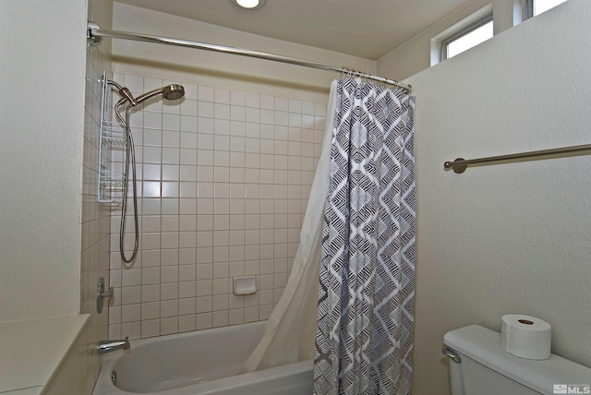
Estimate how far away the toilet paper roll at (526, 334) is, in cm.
96.6
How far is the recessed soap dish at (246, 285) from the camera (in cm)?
203.5
